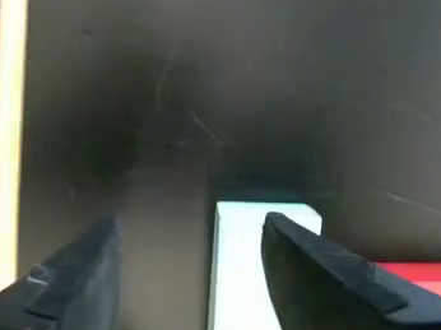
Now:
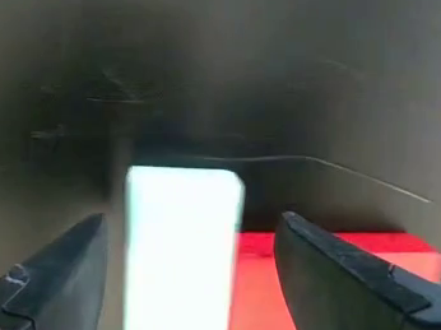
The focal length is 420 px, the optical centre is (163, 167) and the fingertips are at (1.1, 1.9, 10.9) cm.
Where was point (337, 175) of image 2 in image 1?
[400, 206]
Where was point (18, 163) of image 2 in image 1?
[116, 197]
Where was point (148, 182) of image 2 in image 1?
[232, 214]
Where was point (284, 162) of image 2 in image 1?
[353, 196]
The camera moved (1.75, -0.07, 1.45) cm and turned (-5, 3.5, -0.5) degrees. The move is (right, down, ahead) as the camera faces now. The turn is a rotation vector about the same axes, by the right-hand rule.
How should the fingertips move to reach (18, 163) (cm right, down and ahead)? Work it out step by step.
Match in image 1: (116, 197)
Lens distortion: small
With the camera's turn undone = (116, 197) rotated by (5, -3.5, 0.5) degrees = (90, 160)
Parallax in x = 90 - 18 = 72 px
Pixels from centre = 90 - 163 = -73 px
Depth = (focal length * move right - pixels from centre * move ahead) / parallax = (420 * 1.75 - (-73) * 1.45) / 72 = (735 - (-105.85)) / 72 = 840.85 / 72 = 11.7 cm
Right of the camera = (x - centre x) * depth / focal length = (18 - 163) * 11.7 / 420 = -4.0 cm
Down from the camera = (y - centre y) * depth / focal length = (163 - 167) * 11.7 / 420 = -0.1 cm
From the fingertips = (right, down, depth) - fingertips = (-4.0, -0.1, 11.7) - (1.1, 1.9, 10.9) = (-5.1, -2.0, 0.8) cm
If I closed now, would that point be between the fingertips? no
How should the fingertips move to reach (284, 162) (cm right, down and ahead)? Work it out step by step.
Match in image 1: (353, 196)
Lens distortion: small
With the camera's turn undone = (353, 196) rotated by (5, -3.5, 0.5) degrees = (322, 161)
Parallax in x = 322 - 284 = 38 px
Pixels from centre = 322 - 163 = 159 px
Depth = (focal length * move right - pixels from centre * move ahead) / parallax = (420 * 1.75 - 159 * 1.45) / 38 = (735 - 230.55) / 38 = 504.45 / 38 = 13.3 cm
Right of the camera = (x - centre x) * depth / focal length = (284 - 163) * 13.3 / 420 = 3.8 cm
Down from the camera = (y - centre y) * depth / focal length = (162 - 167) * 13.3 / 420 = -0.2 cm
From the fingertips = (right, down, depth) - fingertips = (3.8, -0.2, 13.3) - (1.1, 1.9, 10.9) = (2.7, -2.1, 2.4) cm
If I closed now, would that point be between the fingertips? no
